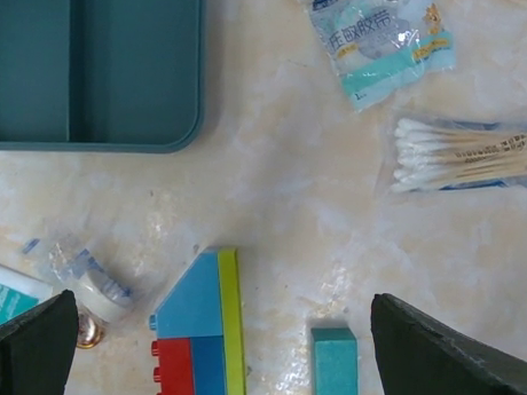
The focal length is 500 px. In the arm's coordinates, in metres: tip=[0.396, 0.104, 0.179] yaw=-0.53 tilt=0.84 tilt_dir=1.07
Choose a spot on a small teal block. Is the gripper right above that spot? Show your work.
Small teal block: at (331, 340)
Going straight down, the gripper lands at: (235, 265)
Offset right in the picture ~ 0.057 m
Offset up in the picture ~ -0.046 m
Picture right, in the arm's axes = (cos(yaw), sin(yaw)) = (cos(-0.53), sin(-0.53)) = (0.863, -0.506)
Picture up, in the arm's axes = (-sin(yaw), cos(yaw)) = (0.506, 0.863)
Move = offset right * picture right + offset up * picture up = 0.057 * (0.863, -0.506) + (-0.046) * (0.506, 0.863) = (0.026, -0.069) m
Goal = tip + move = (0.396, 0.104) + (0.026, -0.069) = (0.422, 0.035) m
Length of the move = sqrt(0.026**2 + (-0.069)**2) = 0.074 m
Lined up (within 0.02 m)? 0.074 >= 0.02, so no
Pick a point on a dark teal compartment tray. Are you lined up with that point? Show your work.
Dark teal compartment tray: at (69, 40)
Going straight down, the gripper lands at: (235, 265)
Offset right in the picture ~ -0.098 m
Offset up in the picture ~ 0.129 m
Picture right, in the arm's axes = (cos(yaw), sin(yaw)) = (cos(-0.53), sin(-0.53)) = (0.863, -0.506)
Picture up, in the arm's axes = (-sin(yaw), cos(yaw)) = (0.506, 0.863)
Move = offset right * picture right + offset up * picture up = -0.098 * (0.863, -0.506) + 0.129 * (0.506, 0.863) = (-0.019, 0.161) m
Goal = tip + move = (0.396, 0.104) + (-0.019, 0.161) = (0.377, 0.265) m
Length of the move = sqrt((-0.019)**2 + 0.161**2) = 0.162 m
Lined up (within 0.02 m)? 0.162 >= 0.02, so no
